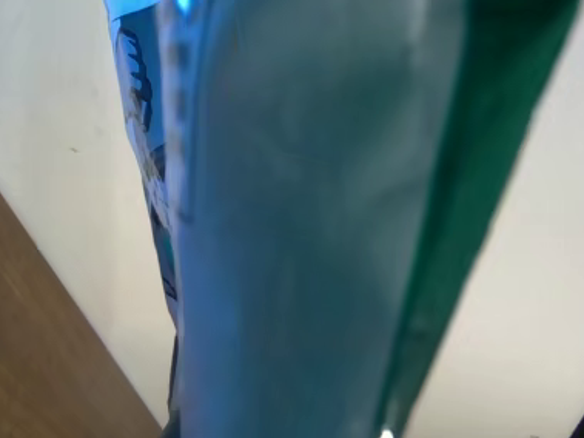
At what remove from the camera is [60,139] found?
240 mm

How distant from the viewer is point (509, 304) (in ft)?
1.095

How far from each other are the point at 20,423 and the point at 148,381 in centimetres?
15.3

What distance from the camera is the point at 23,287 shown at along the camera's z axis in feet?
0.909

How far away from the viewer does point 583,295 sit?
1.073 ft

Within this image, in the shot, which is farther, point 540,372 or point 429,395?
point 429,395

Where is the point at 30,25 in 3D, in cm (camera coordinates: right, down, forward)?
(-11.1, -8.2, 20.0)

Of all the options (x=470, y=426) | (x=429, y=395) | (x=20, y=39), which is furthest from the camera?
(x=470, y=426)

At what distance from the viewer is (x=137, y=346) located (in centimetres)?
37.0

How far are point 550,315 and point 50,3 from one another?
13.32 inches

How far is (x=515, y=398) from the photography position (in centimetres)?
42.0

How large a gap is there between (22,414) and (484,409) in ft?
1.168

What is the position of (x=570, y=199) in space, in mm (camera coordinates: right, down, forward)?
(141, -10, 273)

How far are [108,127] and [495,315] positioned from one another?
26.7 cm

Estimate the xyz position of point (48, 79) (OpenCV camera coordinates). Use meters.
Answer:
(-0.111, -0.064, 0.217)

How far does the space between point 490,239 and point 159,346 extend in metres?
0.240

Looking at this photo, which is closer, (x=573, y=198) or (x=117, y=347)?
(x=573, y=198)

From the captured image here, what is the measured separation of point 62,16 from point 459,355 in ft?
1.095

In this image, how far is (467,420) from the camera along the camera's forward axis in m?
0.448

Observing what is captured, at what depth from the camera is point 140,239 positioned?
0.290 metres

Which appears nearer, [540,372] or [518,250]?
[518,250]

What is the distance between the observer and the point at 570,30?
208 mm

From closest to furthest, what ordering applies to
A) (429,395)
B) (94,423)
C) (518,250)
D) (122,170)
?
(122,170) < (518,250) < (94,423) < (429,395)
